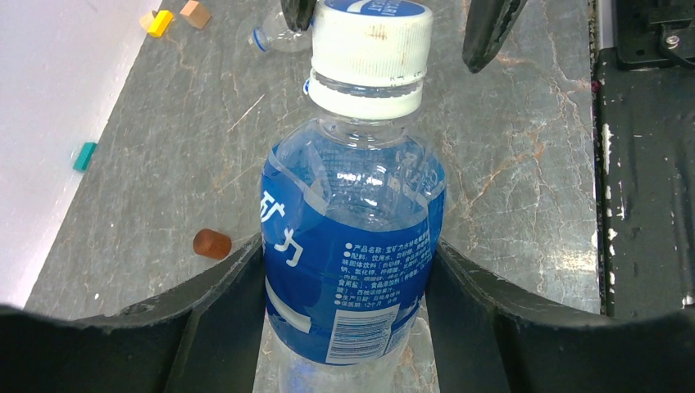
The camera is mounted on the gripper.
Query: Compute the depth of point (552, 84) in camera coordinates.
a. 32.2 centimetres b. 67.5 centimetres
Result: a.
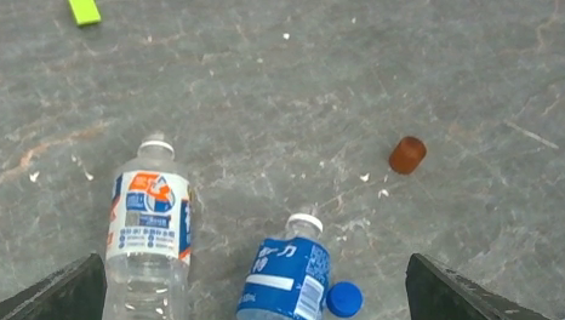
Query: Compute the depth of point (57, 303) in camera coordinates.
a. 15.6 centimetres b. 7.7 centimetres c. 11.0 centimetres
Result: c.
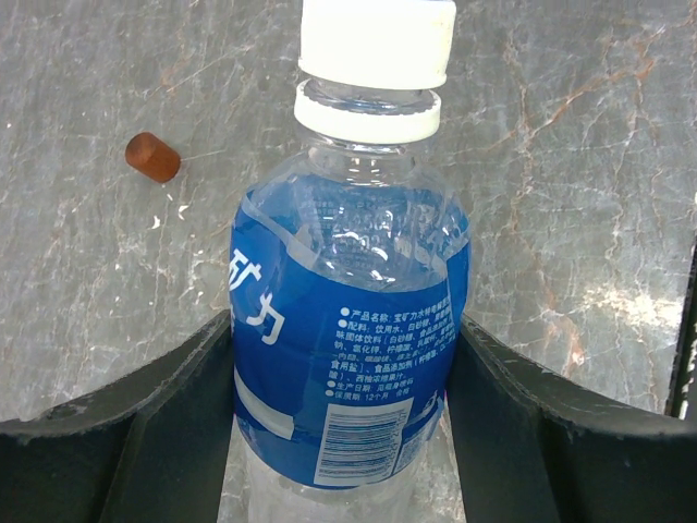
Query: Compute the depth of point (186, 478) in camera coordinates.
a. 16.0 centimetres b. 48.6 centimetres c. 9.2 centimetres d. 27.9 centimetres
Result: c.
